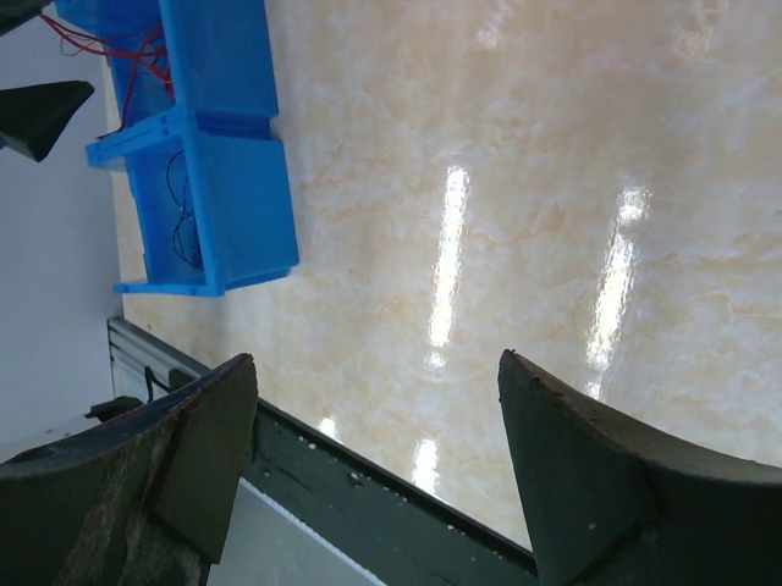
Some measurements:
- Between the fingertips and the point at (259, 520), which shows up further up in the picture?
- the fingertips
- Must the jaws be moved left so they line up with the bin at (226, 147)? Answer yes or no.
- yes
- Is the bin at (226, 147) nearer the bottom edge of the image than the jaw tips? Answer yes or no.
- no
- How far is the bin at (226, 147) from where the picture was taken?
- 42.8 centimetres
